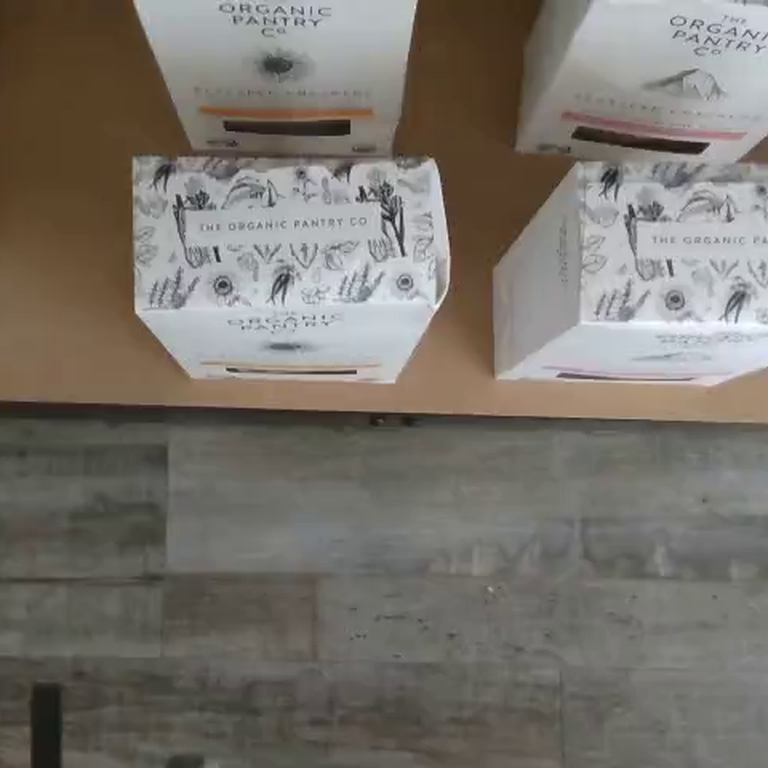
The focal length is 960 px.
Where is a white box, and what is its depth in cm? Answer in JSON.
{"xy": [292, 264], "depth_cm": 37.5}
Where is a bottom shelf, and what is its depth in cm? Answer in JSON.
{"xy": [61, 343], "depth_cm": 56.3}
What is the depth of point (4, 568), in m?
0.619
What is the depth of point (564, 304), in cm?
39.8
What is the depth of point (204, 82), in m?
0.481
